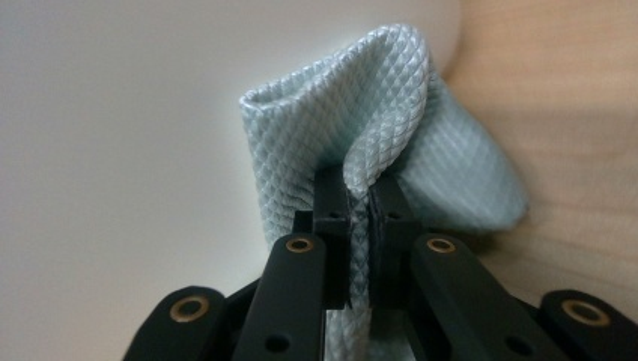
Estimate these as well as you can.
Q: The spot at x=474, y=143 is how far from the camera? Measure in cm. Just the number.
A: 8.8
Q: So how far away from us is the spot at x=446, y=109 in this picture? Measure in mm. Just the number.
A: 93
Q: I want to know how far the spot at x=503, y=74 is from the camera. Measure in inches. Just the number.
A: 4.5
